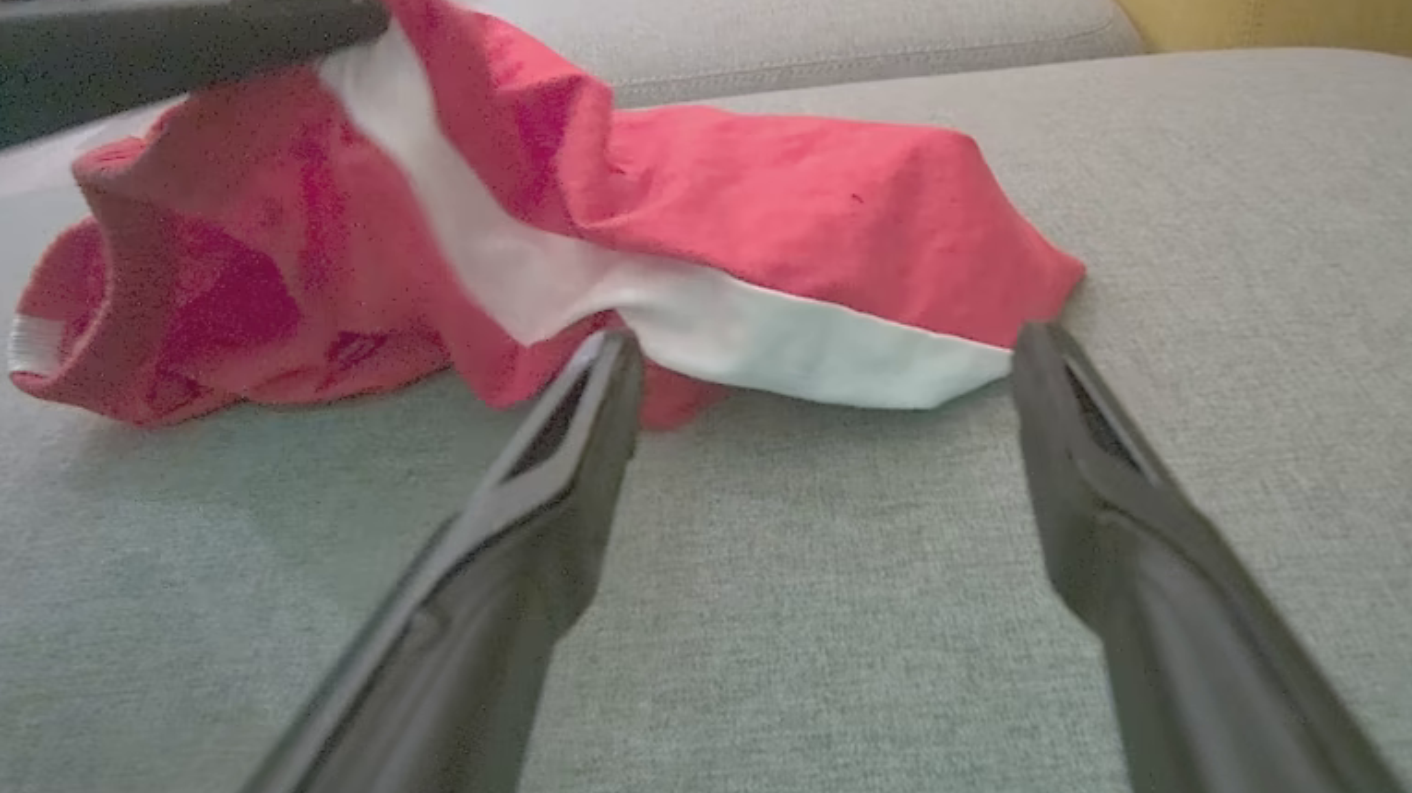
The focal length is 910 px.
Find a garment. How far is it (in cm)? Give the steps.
Location: (395, 211)
Edges: (79, 183), (998, 187)
Span in pixels = sqrt((998 - 79)**2 + (187 - 183)**2) = 919 px
Physical span ~ 23.7 cm
Distance from the camera = focal length * physical span / span in pixels = 910 * 23.7 / 919 = 23.5 cm
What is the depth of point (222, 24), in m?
0.18
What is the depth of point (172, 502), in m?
0.24
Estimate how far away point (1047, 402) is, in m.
0.09
